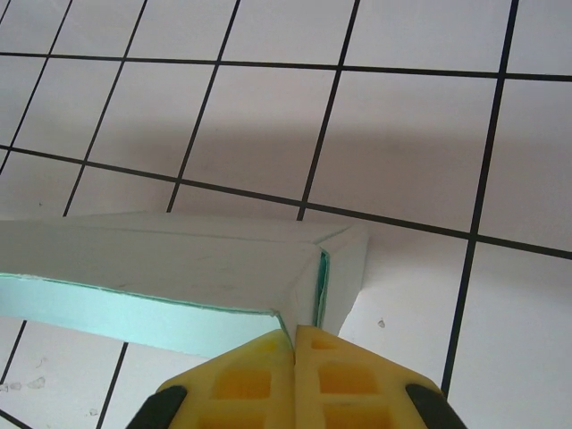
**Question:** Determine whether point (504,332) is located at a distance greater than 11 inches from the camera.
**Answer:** no

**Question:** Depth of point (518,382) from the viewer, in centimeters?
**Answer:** 17.1 centimeters

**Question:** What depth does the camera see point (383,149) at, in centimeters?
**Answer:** 22.0 centimeters

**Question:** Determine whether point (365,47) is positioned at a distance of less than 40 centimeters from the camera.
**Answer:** yes

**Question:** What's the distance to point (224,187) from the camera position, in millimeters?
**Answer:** 250 millimeters

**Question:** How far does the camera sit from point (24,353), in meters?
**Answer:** 0.269 meters

